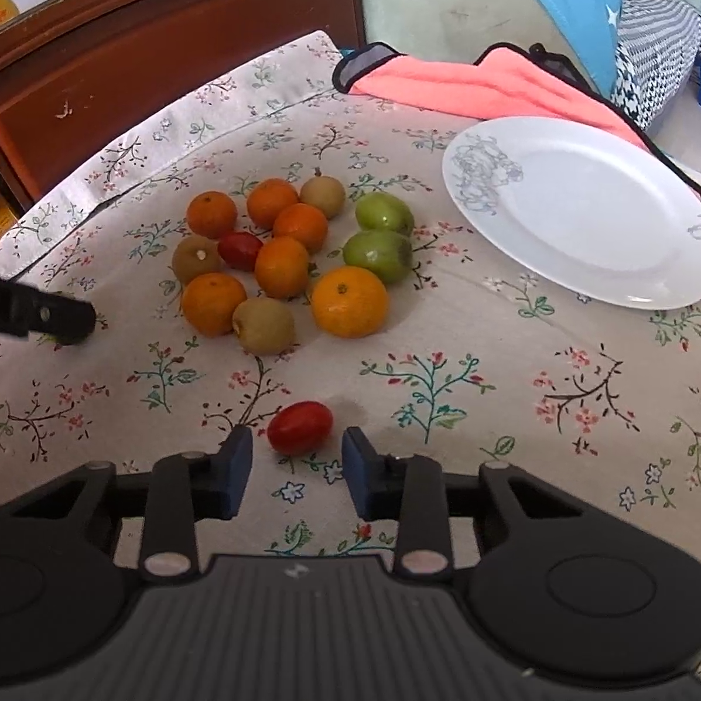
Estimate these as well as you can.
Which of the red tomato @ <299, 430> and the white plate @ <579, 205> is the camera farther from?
That would be the white plate.

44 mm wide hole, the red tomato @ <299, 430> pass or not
yes

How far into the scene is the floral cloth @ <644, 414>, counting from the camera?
Depth: 15.1 cm.

